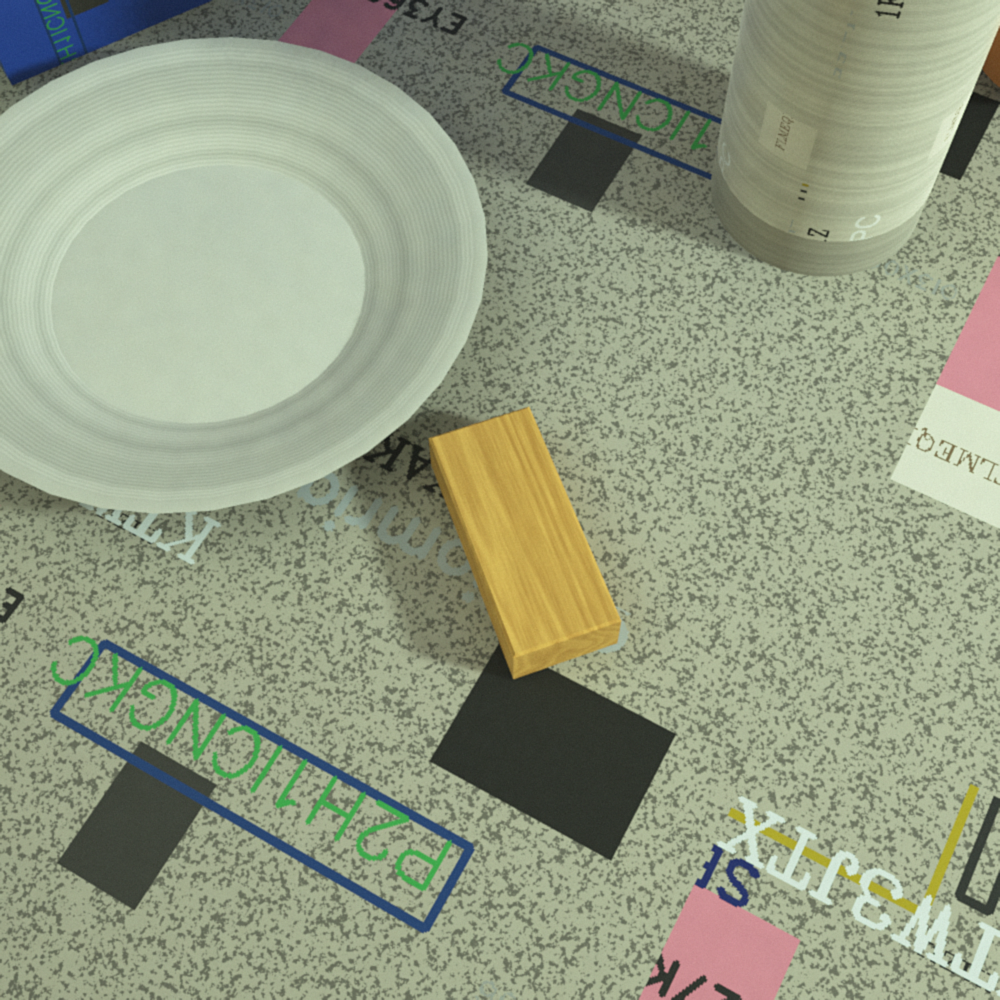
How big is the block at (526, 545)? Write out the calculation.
True span ≈ 6.0 cm
Endpoints: (479, 422), (570, 658)
Span in the image = √((570 - 479)² + (658 - 422)²) = 253 px
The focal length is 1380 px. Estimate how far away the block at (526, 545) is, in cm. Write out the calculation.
Depth = focal length × true span / span in the image = 1380 × 6.0 / 253 = 32.7 cm
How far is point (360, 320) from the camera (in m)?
0.353
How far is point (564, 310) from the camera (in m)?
0.359
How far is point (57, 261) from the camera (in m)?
0.362
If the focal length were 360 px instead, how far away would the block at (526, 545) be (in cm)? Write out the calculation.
Depth = focal length × true span / span in the image = 360 × 6.0 / 253 = 8.5 cm
